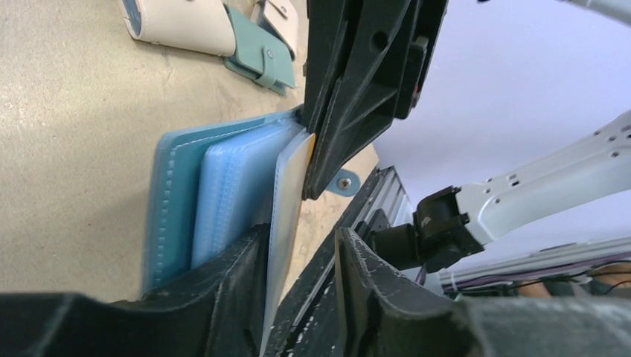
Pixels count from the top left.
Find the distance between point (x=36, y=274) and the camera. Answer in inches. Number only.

6.0

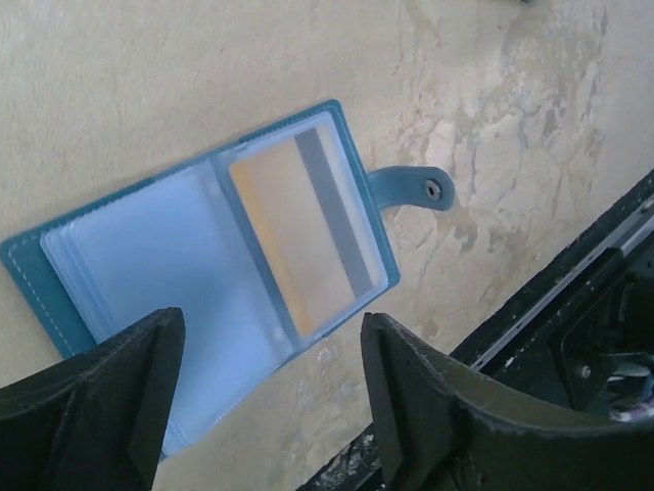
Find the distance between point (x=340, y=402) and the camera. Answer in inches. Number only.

9.2

